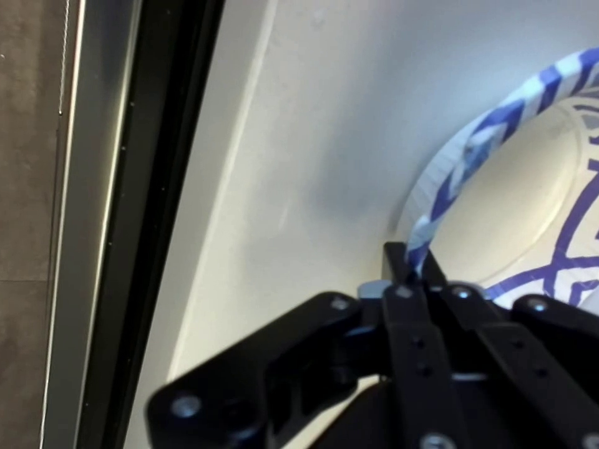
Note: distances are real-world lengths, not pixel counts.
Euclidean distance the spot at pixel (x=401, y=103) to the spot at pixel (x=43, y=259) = 110 cm.
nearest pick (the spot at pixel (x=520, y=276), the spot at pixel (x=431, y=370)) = The spot at pixel (x=431, y=370).
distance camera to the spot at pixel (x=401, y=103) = 16 cm.
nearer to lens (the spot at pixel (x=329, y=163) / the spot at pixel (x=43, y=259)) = The spot at pixel (x=329, y=163).
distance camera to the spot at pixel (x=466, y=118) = 17 cm.
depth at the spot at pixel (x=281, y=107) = 14 cm.
